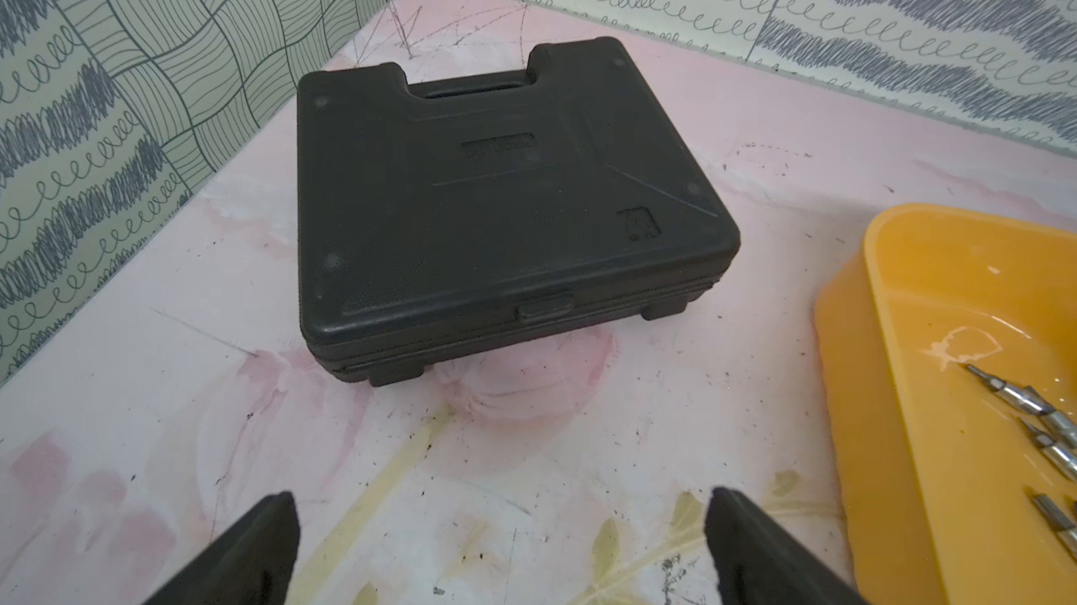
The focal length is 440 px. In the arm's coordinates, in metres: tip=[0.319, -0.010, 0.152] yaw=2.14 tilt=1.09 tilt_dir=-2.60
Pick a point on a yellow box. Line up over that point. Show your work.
Yellow box: pixel (999, 293)
Going straight down, the gripper lands at: (491, 563)
Offset right in the picture ≈ 0.307 m
Offset up in the picture ≈ 0.127 m
Picture right, in the arm's axes = (cos(yaw), sin(yaw)) = (cos(2.14), sin(2.14)) = (-0.539, 0.842)
Picture up, in the arm's axes = (-sin(yaw), cos(yaw)) = (-0.842, -0.539)
Move = offset right × picture right + offset up × picture up = 0.307 × (-0.539, 0.842) + 0.127 × (-0.842, -0.539) = (-0.272, 0.190) m
New position = tip + move = (0.319, -0.010) + (-0.272, 0.190) = (0.047, 0.180) m
Length of the move = √((-0.272)² + 0.190²) = 0.332 m
Lined up before moving (within 0.02 m)? 0.332 ≥ 0.02, so no
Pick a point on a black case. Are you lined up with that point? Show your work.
Black case: pixel (511, 209)
Going straight down, the gripper lands at: (491, 563)
Offset right in the picture ≈ 0.008 m
Offset up in the picture ≈ 0.143 m
Picture right, in the arm's axes = (cos(yaw), sin(yaw)) = (cos(2.14), sin(2.14)) = (-0.539, 0.842)
Picture up, in the arm's axes = (-sin(yaw), cos(yaw)) = (-0.842, -0.539)
Move = offset right × picture right + offset up × picture up = 0.008 × (-0.539, 0.842) + 0.143 × (-0.842, -0.539) = (-0.125, -0.070) m
New position = tip + move = (0.319, -0.010) + (-0.125, -0.070) = (0.194, -0.080) m
Length of the move = √((-0.125)² + (-0.070)²) = 0.143 m
Lined up (within 0.02 m)? 0.143 ≥ 0.02, so no
